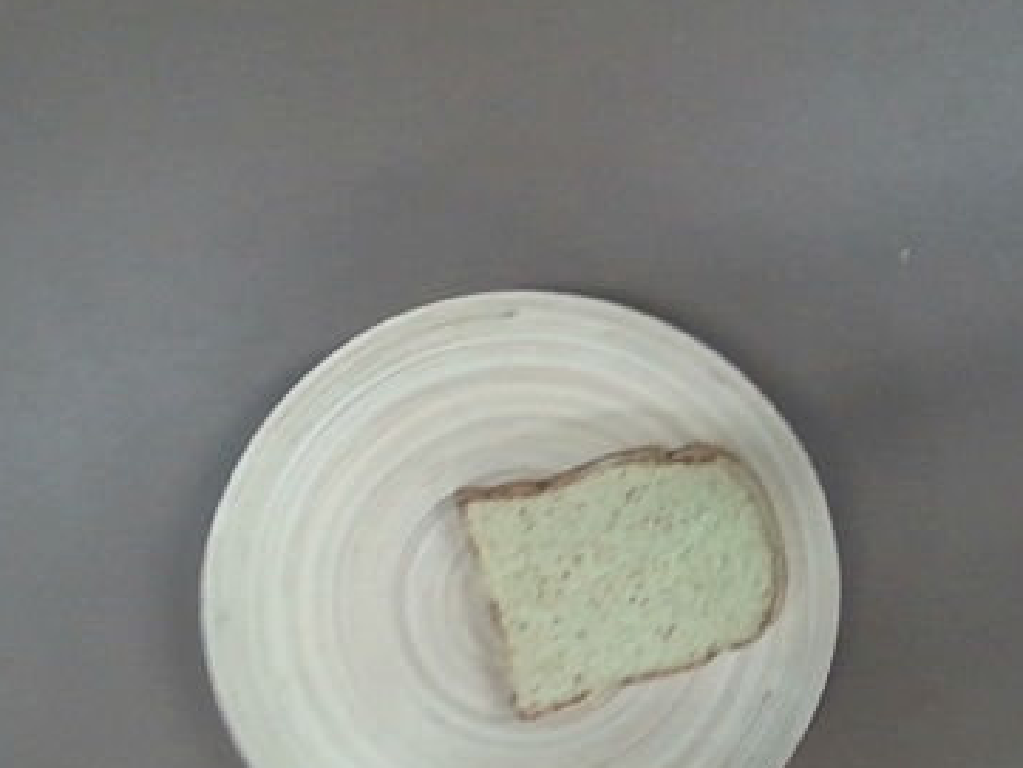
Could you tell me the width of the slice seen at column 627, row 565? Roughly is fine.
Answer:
I'd put it at 0.14 metres.
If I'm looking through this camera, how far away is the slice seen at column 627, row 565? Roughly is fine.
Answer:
It's 0.53 metres away.
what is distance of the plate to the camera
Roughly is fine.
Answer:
Its depth is about 0.54 metres.
